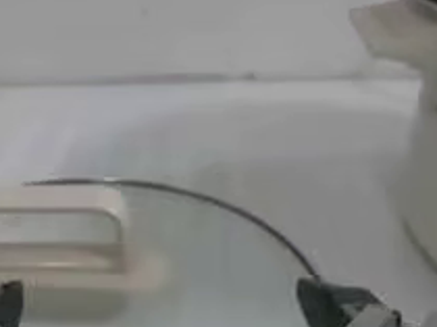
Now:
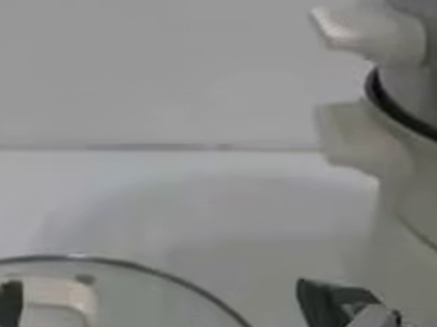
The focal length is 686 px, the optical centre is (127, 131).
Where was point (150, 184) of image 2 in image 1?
[176, 113]
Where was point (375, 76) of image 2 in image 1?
out of view
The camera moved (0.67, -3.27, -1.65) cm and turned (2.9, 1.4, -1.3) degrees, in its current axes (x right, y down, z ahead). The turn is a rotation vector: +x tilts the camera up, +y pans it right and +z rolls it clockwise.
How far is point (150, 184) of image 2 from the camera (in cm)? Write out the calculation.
Same point in image 1: (176, 113)
Lens distortion: small
Without the rotation = (176, 113) rotated by (-2.9, -1.4, 1.3) degrees = (159, 149)
Disparity in y = 149 - 184 = -35 px
Pixels from centre = 149 - 131 = 18 px
Depth = (focal length * move down - pixels from centre * move ahead) / disparity = (686 * (-3.27) - 18 * (-1.65)) / (-35) = (-2243.22 - (-29.7)) / (-35) = -2213.52 / (-35) = 63.2 cm
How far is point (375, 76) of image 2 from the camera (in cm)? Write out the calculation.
Same point in image 1: out of view, so can't triangulate
Estimated depth ≈ 39.5 cm
